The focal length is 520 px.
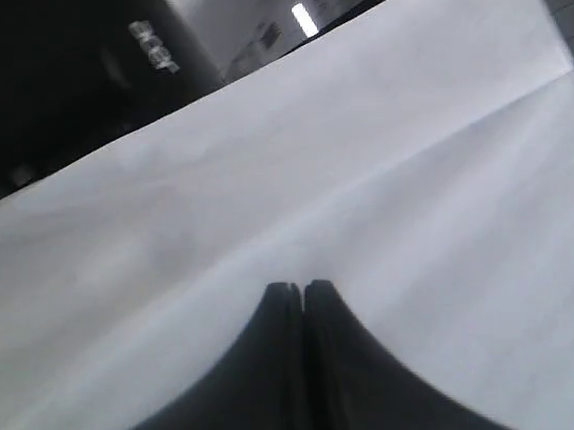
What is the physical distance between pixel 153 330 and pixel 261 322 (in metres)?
0.594

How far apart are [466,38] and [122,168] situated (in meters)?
0.507

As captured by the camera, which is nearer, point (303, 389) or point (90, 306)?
point (303, 389)

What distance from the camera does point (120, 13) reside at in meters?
0.687

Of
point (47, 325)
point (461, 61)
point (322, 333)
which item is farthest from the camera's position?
point (461, 61)

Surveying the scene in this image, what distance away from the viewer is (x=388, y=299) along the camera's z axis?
693 millimetres

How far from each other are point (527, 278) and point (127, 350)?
547 millimetres

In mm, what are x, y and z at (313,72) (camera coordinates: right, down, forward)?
(35, -188, 676)

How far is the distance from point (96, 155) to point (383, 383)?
1.983 feet

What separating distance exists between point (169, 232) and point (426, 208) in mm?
345

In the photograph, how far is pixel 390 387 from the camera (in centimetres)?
7.1

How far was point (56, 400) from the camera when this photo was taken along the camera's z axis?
0.629m

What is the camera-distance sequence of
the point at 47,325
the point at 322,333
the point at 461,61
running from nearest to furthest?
1. the point at 322,333
2. the point at 47,325
3. the point at 461,61

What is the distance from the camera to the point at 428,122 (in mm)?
723

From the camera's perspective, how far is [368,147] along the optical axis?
70.1 centimetres

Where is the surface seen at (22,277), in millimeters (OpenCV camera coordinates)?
(-308, 72, 618)

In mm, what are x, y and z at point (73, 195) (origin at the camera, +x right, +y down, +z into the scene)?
(-253, -24, 624)

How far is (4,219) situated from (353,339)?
62.1 centimetres

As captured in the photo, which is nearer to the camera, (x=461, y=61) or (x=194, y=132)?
(x=194, y=132)

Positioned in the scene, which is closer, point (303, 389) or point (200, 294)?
point (303, 389)

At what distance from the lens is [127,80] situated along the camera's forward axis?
687 millimetres

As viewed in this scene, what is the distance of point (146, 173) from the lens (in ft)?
2.098

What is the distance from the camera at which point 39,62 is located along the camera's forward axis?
66.6 centimetres
